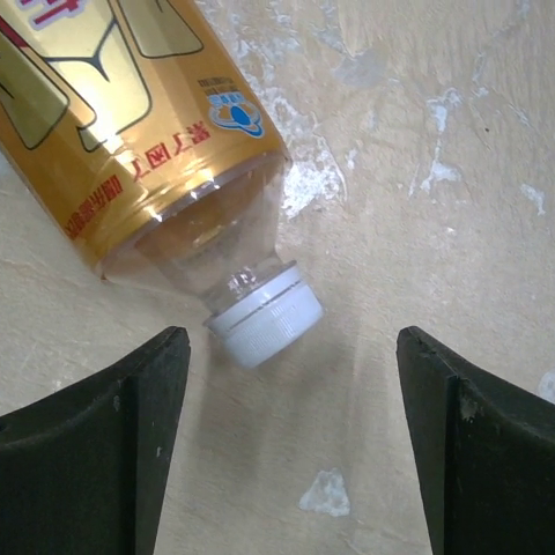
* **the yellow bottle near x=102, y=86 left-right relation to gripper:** Left.
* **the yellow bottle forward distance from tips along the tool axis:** 2.3 cm.
